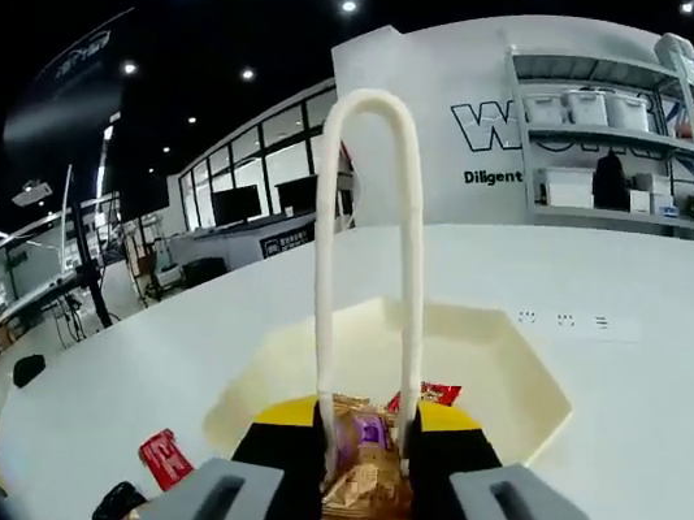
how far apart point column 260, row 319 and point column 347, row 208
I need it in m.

2.32 metres

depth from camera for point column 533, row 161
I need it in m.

1.76 metres

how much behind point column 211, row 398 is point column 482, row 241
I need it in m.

0.38 metres

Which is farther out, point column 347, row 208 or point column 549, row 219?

point column 347, row 208

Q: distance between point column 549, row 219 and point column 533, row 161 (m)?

0.51 metres

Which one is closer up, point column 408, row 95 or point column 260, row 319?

point column 260, row 319

